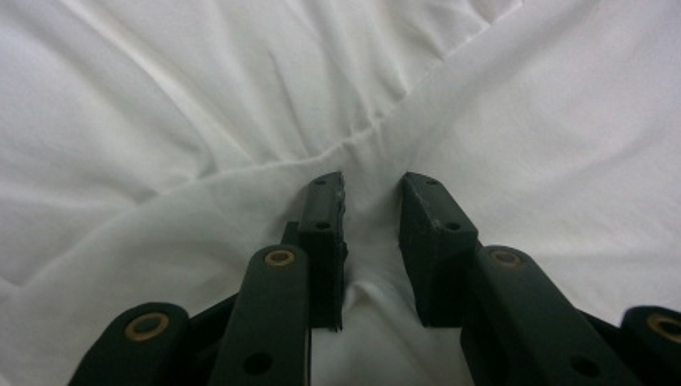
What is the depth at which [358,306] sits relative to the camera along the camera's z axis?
12.6 cm

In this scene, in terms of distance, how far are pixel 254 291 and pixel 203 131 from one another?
0.080 meters

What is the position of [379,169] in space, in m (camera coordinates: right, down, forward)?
(0.015, -0.009, 0.136)

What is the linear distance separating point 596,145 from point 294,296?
15.4 centimetres

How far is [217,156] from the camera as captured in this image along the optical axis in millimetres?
127

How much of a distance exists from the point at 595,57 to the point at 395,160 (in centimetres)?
10.5

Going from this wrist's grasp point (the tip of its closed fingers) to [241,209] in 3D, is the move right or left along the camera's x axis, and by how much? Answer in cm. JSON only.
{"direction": "left", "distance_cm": 4.6}

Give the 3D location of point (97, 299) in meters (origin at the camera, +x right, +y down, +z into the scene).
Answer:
(-0.080, 0.035, 0.114)

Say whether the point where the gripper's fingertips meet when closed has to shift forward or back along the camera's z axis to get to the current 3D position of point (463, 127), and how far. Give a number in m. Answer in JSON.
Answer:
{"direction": "forward", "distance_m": 0.030}

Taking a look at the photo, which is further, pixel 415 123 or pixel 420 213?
pixel 415 123

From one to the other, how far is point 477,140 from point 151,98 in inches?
4.99

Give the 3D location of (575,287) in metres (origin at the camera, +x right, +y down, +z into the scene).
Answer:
(0.096, 0.038, 0.141)

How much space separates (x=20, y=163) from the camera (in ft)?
0.369

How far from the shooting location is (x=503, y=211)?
0.142 metres

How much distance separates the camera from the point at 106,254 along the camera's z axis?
0.380ft

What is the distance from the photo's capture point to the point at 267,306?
0.209ft

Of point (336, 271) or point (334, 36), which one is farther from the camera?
point (334, 36)

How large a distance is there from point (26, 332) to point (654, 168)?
0.247 m

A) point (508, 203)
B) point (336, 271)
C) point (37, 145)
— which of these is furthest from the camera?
point (508, 203)

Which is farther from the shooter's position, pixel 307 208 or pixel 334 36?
pixel 334 36

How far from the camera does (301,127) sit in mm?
132

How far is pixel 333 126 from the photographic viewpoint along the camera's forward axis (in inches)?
5.26

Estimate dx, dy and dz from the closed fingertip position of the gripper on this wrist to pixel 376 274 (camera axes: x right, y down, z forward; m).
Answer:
(0.004, 0.022, 0.014)

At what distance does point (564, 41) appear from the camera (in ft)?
0.493

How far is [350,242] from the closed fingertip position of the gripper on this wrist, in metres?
0.026

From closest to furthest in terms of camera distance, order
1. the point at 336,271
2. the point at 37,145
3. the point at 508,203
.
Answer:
the point at 336,271, the point at 37,145, the point at 508,203

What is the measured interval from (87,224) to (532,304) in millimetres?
131
